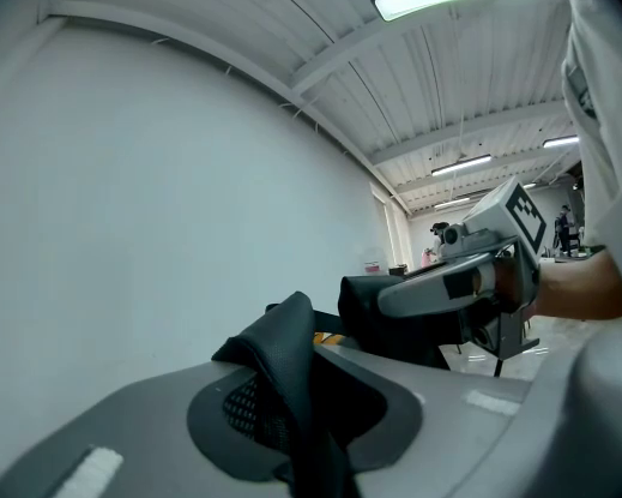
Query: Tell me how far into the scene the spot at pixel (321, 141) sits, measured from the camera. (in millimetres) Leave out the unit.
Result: 2082
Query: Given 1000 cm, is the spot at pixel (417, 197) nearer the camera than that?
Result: Yes.
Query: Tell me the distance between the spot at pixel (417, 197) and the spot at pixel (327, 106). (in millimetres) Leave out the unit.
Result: 4497
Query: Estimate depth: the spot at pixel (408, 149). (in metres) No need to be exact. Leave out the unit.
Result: 2.58
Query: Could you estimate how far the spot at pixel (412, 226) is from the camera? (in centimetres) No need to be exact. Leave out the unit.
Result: 556
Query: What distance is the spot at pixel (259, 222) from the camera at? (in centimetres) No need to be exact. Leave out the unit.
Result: 107
